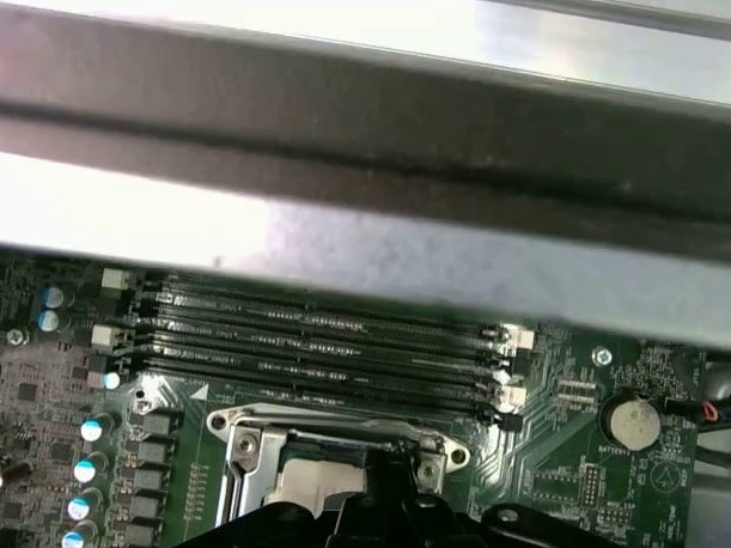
the spot at (x=305, y=12) z-depth: 0.21 meters.
the spot at (x=47, y=497) camera range: 0.18 meters.
the spot at (x=134, y=469) z-depth: 0.18 meters.
camera range to the spot at (x=489, y=458): 0.19 meters.
spatial distance the spot at (x=559, y=412) to the spot at (x=489, y=458): 0.03 meters.
